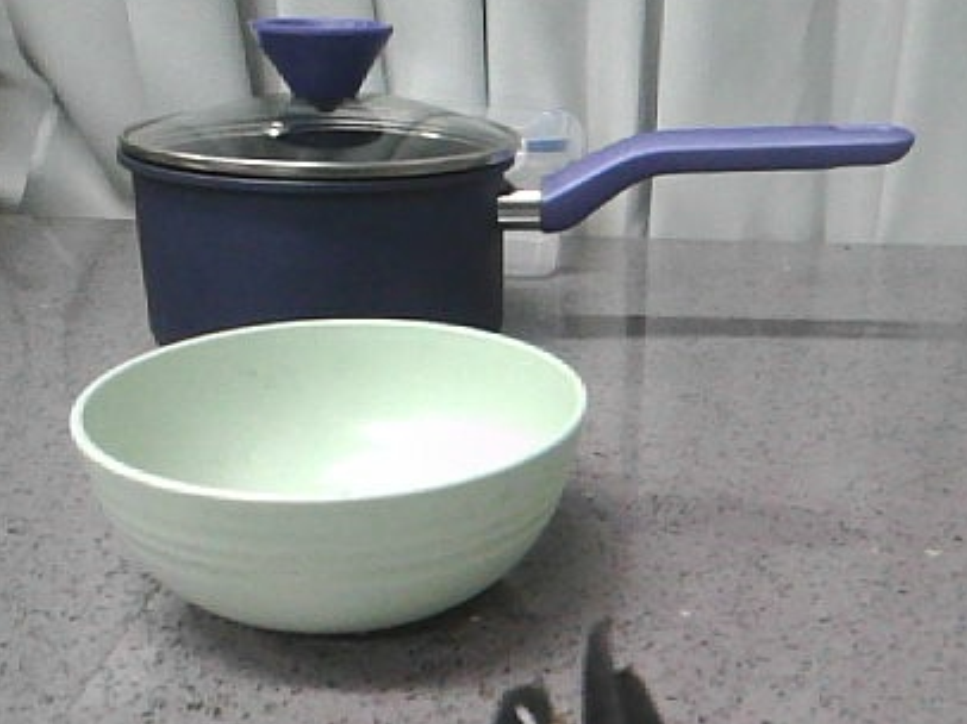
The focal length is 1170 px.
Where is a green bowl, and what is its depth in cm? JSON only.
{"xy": [315, 477], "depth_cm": 37.4}
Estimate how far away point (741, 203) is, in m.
0.754
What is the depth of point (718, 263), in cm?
70.8
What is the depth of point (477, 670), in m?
0.296
